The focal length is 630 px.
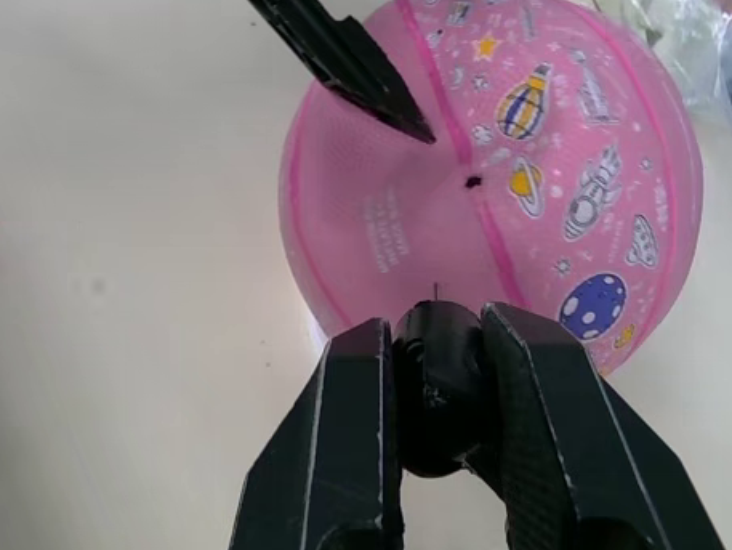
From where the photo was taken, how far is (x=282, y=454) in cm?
6.7

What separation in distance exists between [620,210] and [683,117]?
4.9cm

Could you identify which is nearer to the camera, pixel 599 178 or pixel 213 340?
pixel 599 178

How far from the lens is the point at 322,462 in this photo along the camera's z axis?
65 millimetres

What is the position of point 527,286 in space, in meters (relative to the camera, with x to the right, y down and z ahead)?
(0.051, 0.004, 0.196)

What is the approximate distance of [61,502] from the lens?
24.6cm

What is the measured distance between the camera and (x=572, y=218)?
0.642ft

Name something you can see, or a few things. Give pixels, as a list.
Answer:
- needle (436, 396)

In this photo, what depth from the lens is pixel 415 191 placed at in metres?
0.20

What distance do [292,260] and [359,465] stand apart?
17.6 cm

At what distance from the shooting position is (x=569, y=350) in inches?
3.01

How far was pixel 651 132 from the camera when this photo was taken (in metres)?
0.20

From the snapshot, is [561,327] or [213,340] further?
[213,340]

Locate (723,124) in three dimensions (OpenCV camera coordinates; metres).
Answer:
(0.286, -0.121, 0.494)

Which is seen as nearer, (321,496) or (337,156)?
(321,496)

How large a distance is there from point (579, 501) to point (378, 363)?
29 mm

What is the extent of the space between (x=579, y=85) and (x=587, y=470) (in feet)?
0.55

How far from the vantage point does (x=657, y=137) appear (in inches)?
8.03
